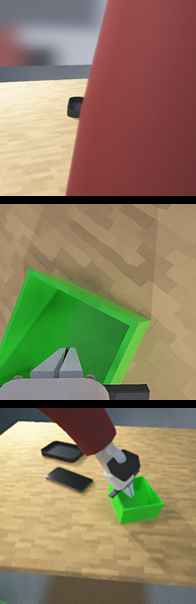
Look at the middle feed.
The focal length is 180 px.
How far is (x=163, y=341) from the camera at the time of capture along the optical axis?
0.526 feet

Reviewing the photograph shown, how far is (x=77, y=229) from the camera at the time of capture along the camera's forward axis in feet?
0.664

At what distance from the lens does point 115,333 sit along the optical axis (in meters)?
0.174

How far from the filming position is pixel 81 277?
0.645 ft

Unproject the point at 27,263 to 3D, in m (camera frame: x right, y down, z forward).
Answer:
(-0.090, -0.049, 0.230)

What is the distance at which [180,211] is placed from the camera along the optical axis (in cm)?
16.1

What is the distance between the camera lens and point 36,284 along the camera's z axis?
0.550ft

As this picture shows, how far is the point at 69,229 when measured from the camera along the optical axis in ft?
0.678

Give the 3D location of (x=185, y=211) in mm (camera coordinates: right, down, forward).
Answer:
(76, -78, 159)

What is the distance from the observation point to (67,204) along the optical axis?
21.0 cm

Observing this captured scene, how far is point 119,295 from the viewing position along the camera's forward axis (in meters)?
0.178
